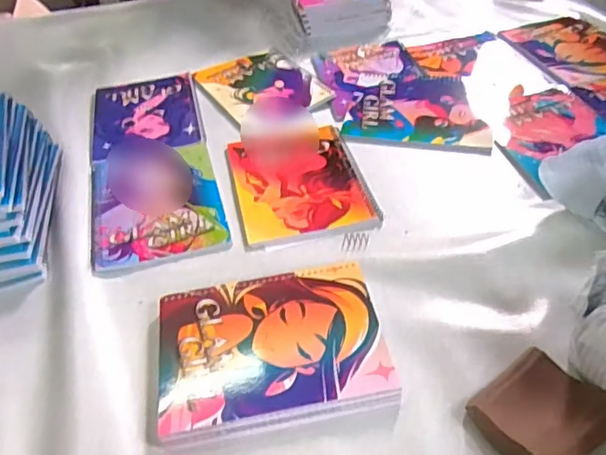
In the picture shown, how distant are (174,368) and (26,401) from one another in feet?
0.438

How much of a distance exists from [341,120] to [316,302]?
0.339 metres

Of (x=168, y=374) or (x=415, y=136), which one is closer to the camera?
(x=168, y=374)

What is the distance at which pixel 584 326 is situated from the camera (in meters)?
0.436

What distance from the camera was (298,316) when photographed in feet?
1.684

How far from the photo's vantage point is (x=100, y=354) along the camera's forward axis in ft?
1.691

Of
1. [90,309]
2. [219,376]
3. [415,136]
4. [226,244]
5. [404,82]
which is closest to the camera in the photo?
[219,376]

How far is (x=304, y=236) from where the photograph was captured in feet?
2.022

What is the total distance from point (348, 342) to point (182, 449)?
16.1 cm

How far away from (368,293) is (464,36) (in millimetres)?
608

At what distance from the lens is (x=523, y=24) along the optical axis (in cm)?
96.3

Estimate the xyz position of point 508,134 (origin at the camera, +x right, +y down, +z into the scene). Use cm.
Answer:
(26.8, -12.2, 72.9)

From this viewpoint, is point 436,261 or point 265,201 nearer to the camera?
point 436,261

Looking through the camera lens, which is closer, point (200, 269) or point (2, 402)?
point (2, 402)

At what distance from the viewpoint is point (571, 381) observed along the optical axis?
1.489ft

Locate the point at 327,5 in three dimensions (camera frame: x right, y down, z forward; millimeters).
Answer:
(42, -384, 962)

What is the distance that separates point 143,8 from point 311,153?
693mm

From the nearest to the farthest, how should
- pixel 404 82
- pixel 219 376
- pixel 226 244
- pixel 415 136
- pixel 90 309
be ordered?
1. pixel 219 376
2. pixel 90 309
3. pixel 226 244
4. pixel 415 136
5. pixel 404 82

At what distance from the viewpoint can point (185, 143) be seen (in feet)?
2.497

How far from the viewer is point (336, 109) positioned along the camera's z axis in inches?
31.42

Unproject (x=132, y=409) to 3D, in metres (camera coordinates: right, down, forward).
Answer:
(-0.145, 0.154, 0.473)

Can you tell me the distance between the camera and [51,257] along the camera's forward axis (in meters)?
0.618

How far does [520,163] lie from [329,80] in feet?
1.054
